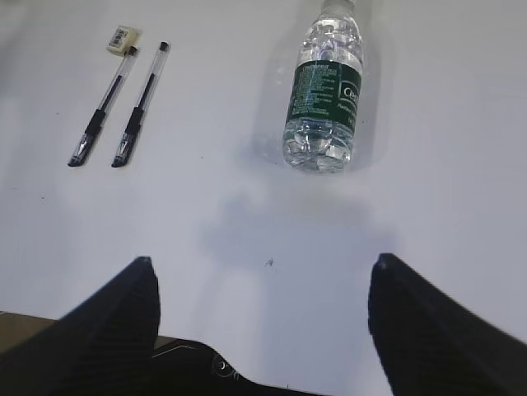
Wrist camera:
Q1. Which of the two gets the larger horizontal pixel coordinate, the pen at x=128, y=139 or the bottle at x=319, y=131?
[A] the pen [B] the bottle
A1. B

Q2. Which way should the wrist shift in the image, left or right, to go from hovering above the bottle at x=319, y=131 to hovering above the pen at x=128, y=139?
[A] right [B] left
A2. B

